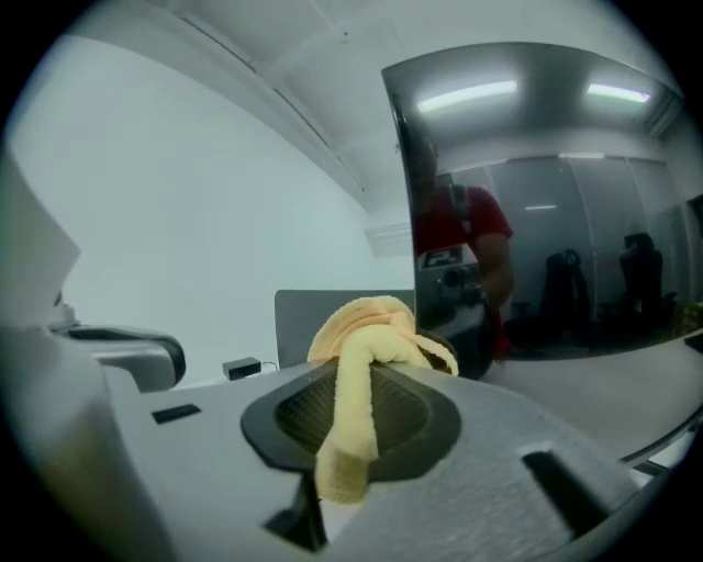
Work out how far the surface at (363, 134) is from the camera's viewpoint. 219.1cm
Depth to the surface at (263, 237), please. 114.0cm
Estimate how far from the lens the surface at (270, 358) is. 106.2cm
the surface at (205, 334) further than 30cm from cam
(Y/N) Y
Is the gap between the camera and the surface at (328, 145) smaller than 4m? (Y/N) Y
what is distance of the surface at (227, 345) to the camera 81.8cm
